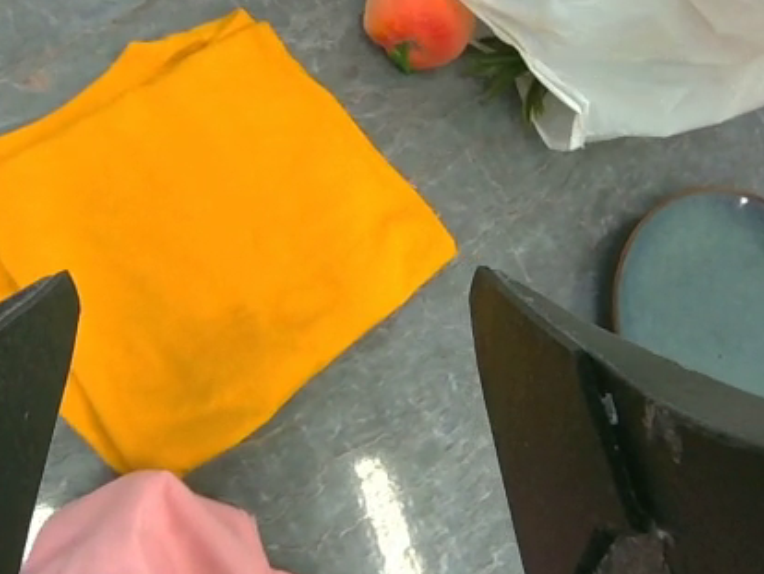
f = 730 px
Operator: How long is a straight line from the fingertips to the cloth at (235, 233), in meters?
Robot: Close to 0.294 meters.
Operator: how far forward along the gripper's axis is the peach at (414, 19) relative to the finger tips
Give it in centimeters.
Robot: Still 30.9 centimeters.
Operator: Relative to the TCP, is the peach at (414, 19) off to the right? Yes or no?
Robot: yes
